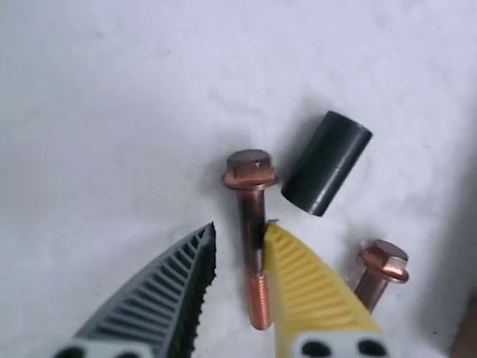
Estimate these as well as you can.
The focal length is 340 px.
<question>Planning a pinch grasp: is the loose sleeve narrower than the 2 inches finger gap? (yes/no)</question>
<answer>yes</answer>
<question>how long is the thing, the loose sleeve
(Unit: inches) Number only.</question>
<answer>1.5</answer>
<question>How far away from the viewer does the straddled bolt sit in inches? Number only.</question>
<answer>5.4</answer>
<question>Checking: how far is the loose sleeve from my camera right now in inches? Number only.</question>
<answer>5.2</answer>
